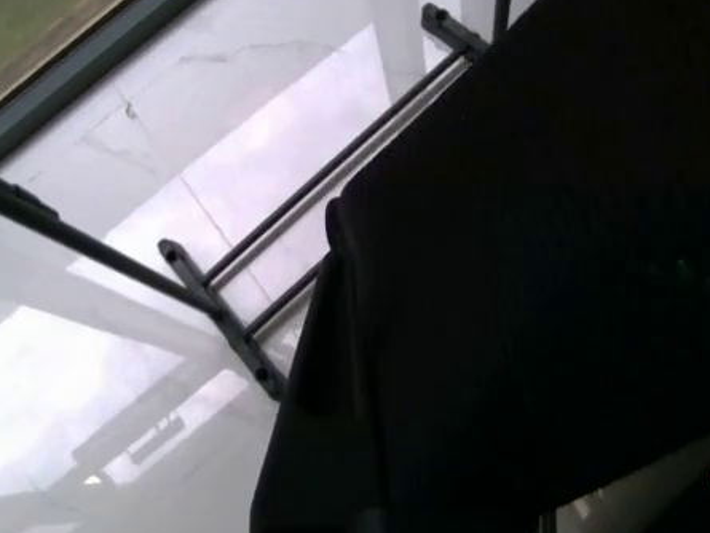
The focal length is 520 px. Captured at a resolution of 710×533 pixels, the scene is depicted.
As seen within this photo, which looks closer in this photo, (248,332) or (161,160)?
(248,332)

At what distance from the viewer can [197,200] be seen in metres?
1.037

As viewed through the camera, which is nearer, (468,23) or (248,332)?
(248,332)

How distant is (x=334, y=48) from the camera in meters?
1.101

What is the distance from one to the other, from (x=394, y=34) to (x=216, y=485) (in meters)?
0.938

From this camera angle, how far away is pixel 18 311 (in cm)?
101.9

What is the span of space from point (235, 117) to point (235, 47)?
185 millimetres

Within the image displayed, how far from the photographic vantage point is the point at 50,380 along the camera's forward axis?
957 millimetres

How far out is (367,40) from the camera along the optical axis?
109.1cm

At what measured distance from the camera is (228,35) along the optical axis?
1.158 meters

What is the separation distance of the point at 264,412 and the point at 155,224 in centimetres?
45.2

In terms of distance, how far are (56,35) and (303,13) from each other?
565mm

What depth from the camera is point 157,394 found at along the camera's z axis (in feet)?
3.004

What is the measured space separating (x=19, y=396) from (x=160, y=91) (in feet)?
2.325

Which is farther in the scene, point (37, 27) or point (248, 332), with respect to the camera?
point (37, 27)

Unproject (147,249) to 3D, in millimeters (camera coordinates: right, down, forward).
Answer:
(-420, -33, 1017)

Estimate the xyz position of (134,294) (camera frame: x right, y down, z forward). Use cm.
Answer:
(-43.6, 5.6, 99.1)

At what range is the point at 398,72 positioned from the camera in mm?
1055

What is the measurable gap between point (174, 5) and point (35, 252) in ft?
2.125

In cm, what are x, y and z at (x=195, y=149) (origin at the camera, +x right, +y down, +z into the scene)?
(-34.0, -24.9, 107.6)

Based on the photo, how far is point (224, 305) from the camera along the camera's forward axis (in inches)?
37.20
